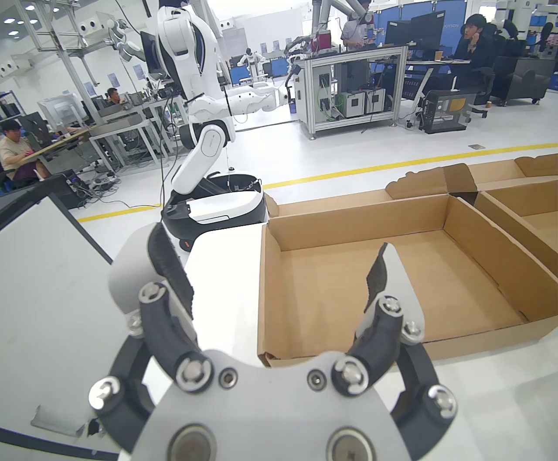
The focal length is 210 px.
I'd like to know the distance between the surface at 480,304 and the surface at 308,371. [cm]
32
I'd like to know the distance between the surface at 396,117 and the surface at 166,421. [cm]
365
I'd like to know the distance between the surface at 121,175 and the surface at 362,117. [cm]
366
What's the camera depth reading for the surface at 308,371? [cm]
6
